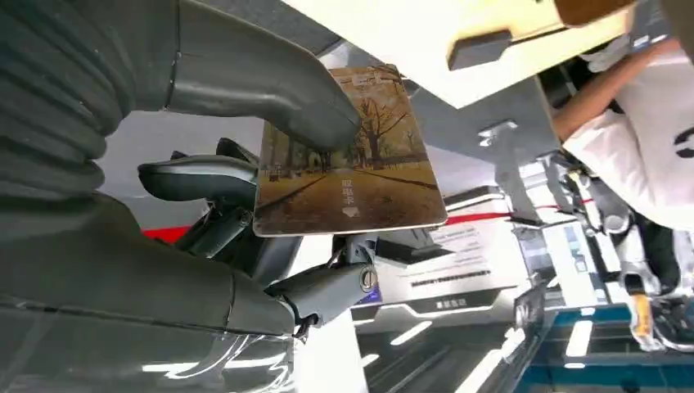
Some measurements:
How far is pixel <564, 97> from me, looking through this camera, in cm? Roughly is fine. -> 92 cm
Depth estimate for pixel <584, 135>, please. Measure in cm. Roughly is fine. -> 86 cm
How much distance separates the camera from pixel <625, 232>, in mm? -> 1483 mm
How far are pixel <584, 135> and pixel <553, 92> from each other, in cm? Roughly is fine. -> 15 cm
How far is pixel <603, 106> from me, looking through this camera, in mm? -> 834 mm
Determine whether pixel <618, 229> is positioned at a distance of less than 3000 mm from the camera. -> yes
